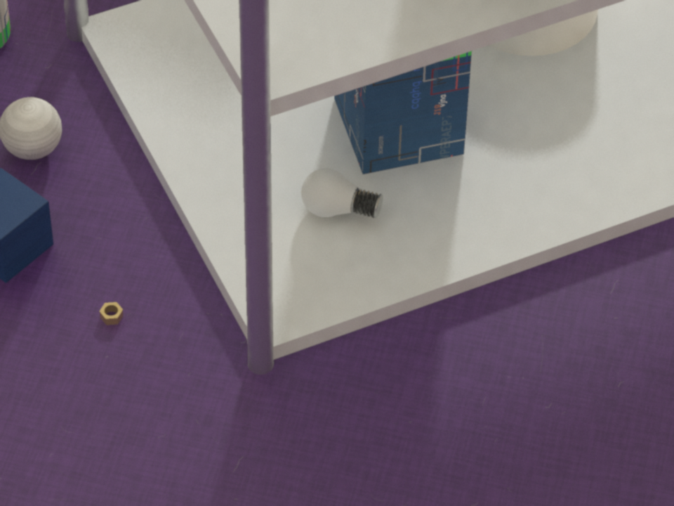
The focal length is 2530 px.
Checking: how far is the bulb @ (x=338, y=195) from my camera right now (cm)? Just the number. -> 162
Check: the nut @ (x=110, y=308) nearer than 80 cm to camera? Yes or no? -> No
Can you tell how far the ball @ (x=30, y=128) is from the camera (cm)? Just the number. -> 166
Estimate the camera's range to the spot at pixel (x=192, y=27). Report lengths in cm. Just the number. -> 175
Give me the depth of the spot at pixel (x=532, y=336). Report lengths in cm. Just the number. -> 160
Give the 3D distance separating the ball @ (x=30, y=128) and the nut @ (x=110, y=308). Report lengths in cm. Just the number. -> 14
